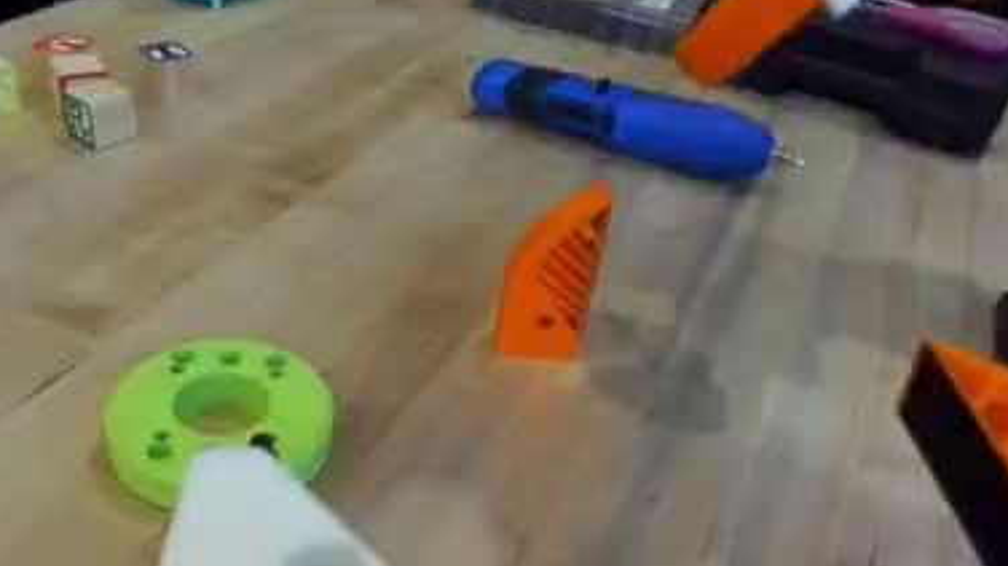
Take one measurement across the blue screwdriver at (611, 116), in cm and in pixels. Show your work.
Physical size ≈ 23.5 cm
Opposite edges: (472, 81), (797, 163)
Size in the image = sqrt((797 - 472)^2 + (163 - 81)^2) = 335 px
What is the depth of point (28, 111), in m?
0.613
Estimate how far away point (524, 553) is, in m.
0.369
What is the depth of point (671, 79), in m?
0.784
